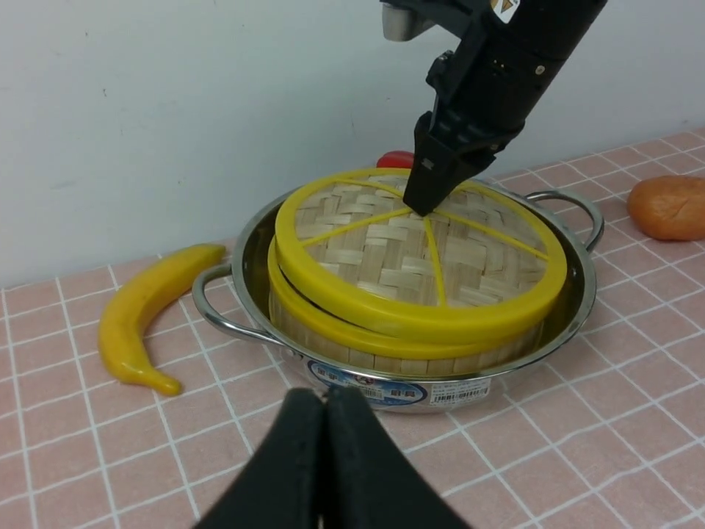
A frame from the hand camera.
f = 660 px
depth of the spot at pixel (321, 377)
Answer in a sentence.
The estimated depth of the spot at pixel (321, 377) from the camera is 44.7 cm.
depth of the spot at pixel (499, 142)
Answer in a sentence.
The estimated depth of the spot at pixel (499, 142) from the camera is 40.6 cm.
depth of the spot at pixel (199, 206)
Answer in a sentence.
The estimated depth of the spot at pixel (199, 206) from the camera is 63.9 cm.
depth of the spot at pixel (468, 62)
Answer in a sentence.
The estimated depth of the spot at pixel (468, 62) from the camera is 37.9 cm.
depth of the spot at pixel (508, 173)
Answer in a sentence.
The estimated depth of the spot at pixel (508, 173) from the camera is 78.8 cm.
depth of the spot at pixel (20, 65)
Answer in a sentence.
The estimated depth of the spot at pixel (20, 65) from the camera is 50.2 cm.
